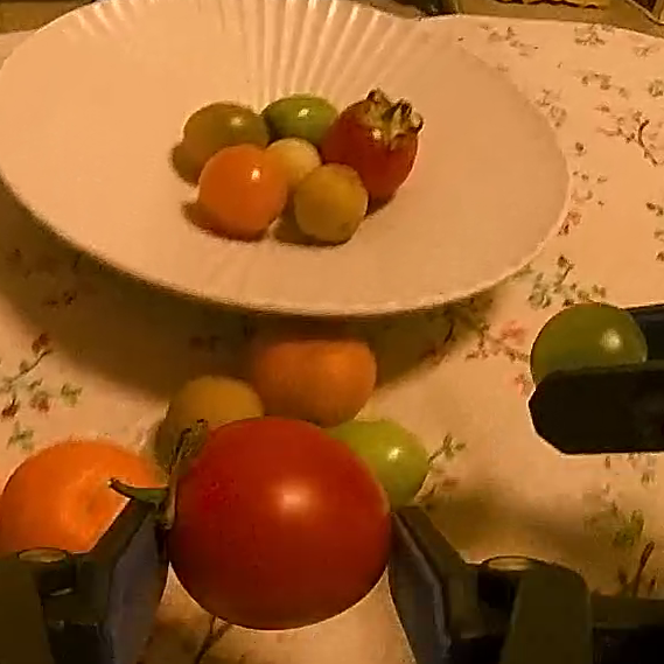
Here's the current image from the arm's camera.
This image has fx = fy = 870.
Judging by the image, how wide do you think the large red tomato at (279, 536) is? 0.03 metres
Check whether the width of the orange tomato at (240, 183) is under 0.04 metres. yes
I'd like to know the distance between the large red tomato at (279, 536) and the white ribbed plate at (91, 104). 0.20 metres
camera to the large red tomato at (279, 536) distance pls 0.12 metres
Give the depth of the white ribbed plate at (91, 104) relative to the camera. 0.27 metres
